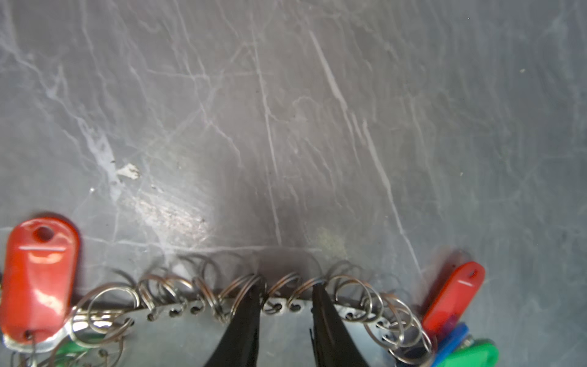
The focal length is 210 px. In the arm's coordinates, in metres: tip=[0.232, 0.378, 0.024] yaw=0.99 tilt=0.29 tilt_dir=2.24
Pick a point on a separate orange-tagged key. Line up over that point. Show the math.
Separate orange-tagged key: pixel (461, 287)
Where the gripper would land: (282, 282)
Offset right in the image ~ 0.097 m
Offset up in the image ~ -0.009 m
Image right, in the arm's axes = (cos(yaw), sin(yaw)) = (cos(0.99), sin(0.99)) = (0.549, 0.836)
Image up, in the arm's axes = (-sin(yaw), cos(yaw)) = (-0.836, 0.549)
Move = offset right * image right + offset up * image up = 0.097 * (0.549, 0.836) + (-0.009) * (-0.836, 0.549) = (0.061, 0.076) m
Target = tip + move = (0.232, 0.378) + (0.061, 0.076) = (0.293, 0.454) m
Distance to move = sqrt(0.061**2 + 0.076**2) = 0.097 m
Lined up before the move (within 0.02 m)? 0.097 >= 0.02, so no
